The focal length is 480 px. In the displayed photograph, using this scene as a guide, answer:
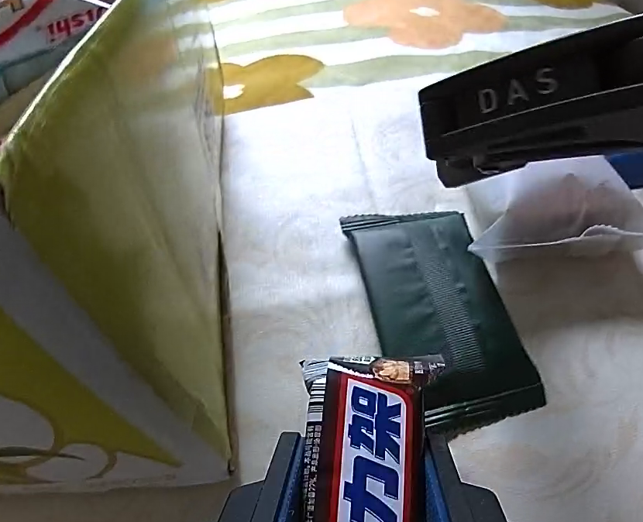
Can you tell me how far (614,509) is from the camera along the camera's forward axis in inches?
4.67

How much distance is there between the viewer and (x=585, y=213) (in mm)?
168

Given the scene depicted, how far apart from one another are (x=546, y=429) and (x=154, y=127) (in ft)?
0.51

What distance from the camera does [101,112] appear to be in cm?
8.2

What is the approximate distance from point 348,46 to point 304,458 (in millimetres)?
785

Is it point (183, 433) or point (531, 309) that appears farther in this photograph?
point (531, 309)

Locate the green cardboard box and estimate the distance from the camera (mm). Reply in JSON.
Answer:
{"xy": [0, 288], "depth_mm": 60}

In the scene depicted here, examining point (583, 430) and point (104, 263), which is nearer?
point (104, 263)

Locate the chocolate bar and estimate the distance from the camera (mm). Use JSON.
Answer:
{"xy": [367, 500], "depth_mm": 87}

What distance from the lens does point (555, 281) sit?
0.600ft

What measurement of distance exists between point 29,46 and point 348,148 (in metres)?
0.17

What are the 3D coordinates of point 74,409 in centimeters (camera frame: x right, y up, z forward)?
(-5.5, -3.0, 9.0)

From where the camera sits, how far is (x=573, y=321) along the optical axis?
0.560 ft

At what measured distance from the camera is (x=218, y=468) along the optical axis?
0.13 m

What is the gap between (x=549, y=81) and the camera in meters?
0.09

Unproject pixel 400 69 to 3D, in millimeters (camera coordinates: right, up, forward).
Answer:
(116, 304, 699)

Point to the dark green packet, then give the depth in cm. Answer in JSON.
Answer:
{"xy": [441, 311], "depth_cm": 17.5}

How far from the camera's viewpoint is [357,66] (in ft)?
2.35

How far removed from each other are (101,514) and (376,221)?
16.5cm
